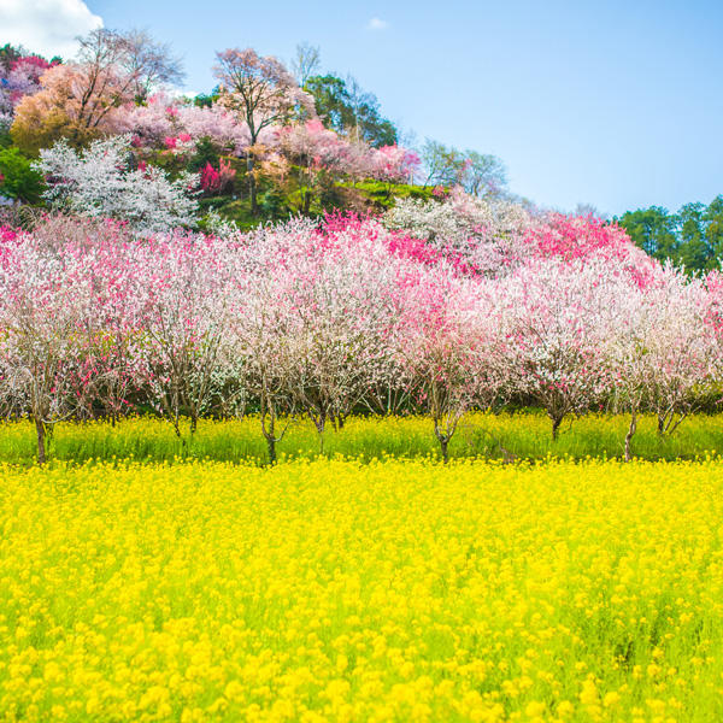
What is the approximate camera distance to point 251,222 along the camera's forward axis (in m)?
49.5

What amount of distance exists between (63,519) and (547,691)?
8538 mm

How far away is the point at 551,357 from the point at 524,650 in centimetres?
1406

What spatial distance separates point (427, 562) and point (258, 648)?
8.51 ft

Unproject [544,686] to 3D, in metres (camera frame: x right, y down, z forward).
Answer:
(1.67, 2.97, 6.03)

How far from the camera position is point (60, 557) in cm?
919

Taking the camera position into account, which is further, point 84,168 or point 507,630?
point 84,168

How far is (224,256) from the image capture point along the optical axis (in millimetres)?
30094

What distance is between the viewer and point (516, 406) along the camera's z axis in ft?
88.1

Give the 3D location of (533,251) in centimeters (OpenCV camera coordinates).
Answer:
(1251, -803, 4803)

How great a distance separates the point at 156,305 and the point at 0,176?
29.7 meters

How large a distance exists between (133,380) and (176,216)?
27.0 m

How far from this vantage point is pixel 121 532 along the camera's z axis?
10.2m

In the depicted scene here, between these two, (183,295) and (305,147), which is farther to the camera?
(305,147)

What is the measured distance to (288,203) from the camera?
171ft

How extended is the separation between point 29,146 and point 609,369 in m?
46.7

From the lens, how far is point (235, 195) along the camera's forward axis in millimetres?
55219

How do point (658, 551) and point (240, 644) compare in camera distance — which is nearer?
point (240, 644)

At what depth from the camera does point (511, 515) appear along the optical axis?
36.5 ft

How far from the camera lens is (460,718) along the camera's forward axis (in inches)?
196

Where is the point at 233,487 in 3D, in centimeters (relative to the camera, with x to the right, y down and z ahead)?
(-263, 258, 1352)

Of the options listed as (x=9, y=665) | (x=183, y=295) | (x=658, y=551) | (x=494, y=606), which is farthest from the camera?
(x=183, y=295)

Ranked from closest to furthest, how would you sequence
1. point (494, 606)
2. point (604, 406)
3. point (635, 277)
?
point (494, 606) → point (604, 406) → point (635, 277)
